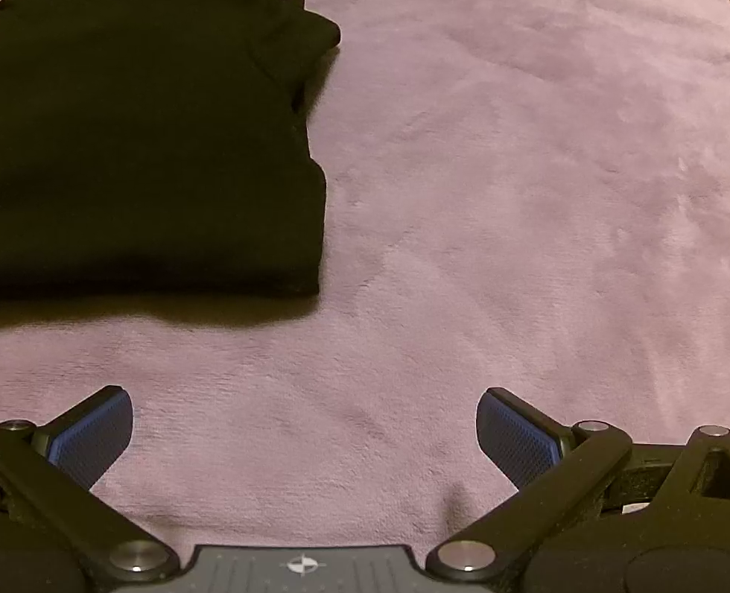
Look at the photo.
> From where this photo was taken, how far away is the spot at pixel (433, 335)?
22.2 cm.
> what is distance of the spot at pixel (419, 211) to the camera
25.3 cm.
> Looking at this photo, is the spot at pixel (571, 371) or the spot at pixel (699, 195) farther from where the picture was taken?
The spot at pixel (699, 195).
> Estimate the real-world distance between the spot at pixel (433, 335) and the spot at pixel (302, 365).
5.3 cm.
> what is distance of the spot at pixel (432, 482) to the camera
19.3 cm.
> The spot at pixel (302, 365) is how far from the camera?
21.2 cm.
